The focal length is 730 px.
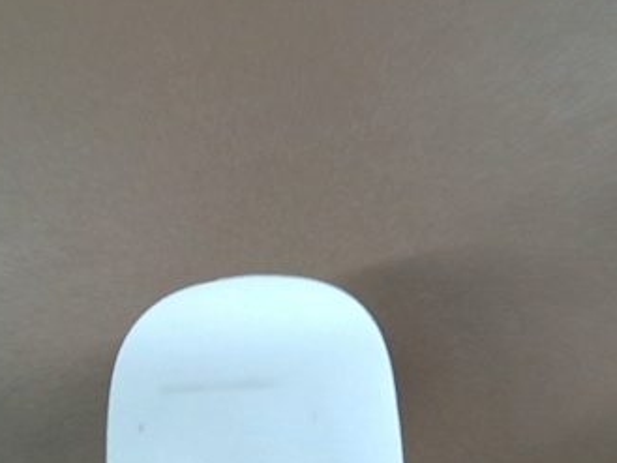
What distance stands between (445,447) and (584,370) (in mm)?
41

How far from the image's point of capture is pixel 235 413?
0.150 metres

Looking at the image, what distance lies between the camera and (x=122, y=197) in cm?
19.7

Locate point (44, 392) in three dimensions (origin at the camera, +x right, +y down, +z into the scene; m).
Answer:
(-0.073, 0.045, 0.199)

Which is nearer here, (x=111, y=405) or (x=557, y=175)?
(x=111, y=405)

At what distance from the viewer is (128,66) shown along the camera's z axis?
0.647ft

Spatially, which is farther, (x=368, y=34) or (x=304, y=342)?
(x=368, y=34)

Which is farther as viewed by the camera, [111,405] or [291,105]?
[291,105]

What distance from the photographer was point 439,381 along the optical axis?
19.0cm

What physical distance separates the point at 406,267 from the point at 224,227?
0.162 ft

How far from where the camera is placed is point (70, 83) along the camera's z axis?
0.652ft

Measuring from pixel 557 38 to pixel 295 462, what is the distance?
0.124 metres

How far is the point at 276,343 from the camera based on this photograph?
5.98 inches

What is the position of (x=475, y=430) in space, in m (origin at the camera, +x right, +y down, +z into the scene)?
(0.044, 0.052, 0.189)

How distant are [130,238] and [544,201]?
11.0 cm

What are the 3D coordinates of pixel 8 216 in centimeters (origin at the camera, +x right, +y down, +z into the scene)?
(-8.3, -0.4, 20.0)

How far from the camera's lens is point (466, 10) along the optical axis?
190mm

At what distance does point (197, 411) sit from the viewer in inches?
5.90

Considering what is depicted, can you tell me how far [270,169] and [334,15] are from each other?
44 mm

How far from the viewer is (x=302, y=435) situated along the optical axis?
5.85 inches

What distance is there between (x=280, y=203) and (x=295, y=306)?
0.047 meters
